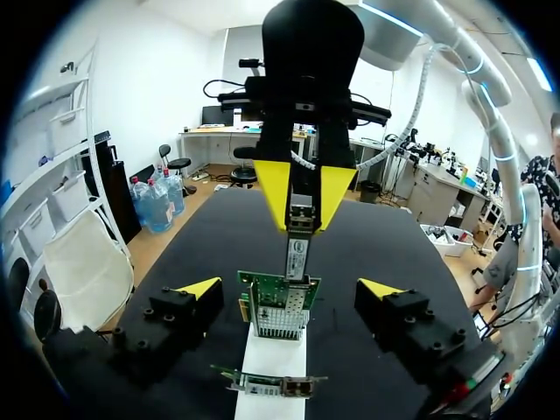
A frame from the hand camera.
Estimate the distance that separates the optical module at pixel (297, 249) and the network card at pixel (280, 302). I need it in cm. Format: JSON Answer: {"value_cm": 6.7}
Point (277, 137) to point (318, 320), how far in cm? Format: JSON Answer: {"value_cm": 25.2}
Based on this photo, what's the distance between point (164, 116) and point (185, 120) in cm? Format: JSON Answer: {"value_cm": 46.1}
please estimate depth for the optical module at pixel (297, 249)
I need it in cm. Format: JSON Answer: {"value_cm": 12.1}
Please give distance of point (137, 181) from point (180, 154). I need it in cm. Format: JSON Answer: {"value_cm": 112.7}
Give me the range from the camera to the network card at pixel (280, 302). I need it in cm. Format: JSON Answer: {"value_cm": 15.5}
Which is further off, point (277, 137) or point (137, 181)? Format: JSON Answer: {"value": "point (137, 181)"}
